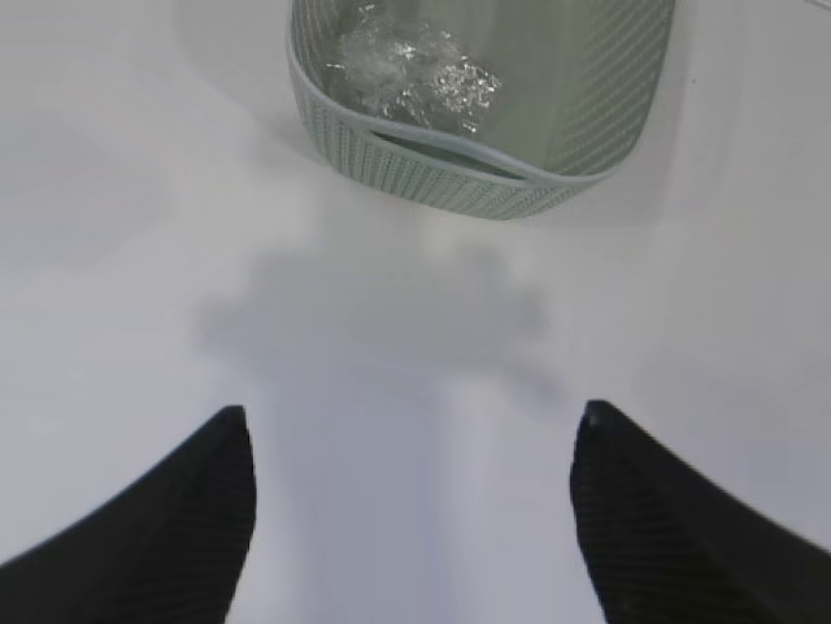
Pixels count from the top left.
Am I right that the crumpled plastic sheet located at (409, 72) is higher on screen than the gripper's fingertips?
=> yes
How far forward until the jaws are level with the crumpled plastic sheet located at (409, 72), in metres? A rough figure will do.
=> 0.23 metres
